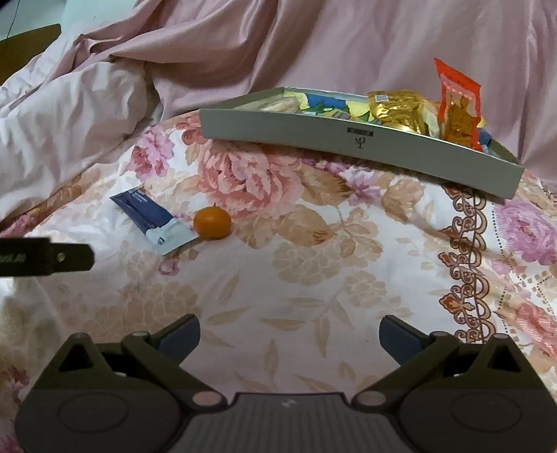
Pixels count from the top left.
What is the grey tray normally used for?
Holding or carrying items
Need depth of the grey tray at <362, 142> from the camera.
About 24.2cm
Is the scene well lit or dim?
The scene is well lit, with soft, even light.
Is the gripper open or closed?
It is open.
